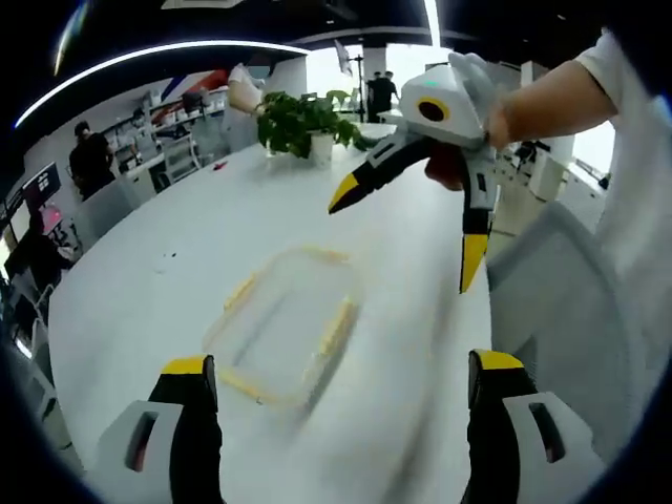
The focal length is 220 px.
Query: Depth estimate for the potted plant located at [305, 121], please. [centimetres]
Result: Roughly 60.7 cm.
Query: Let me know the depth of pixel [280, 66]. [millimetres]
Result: Roughly 3948 mm.
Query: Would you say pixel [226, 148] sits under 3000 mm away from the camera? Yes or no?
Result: Yes.
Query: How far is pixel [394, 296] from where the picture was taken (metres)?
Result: Roughly 0.302 m.
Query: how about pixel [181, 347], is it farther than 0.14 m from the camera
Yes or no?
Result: Yes.
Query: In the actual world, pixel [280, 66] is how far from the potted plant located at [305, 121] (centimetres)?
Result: Roughly 557.2 cm.
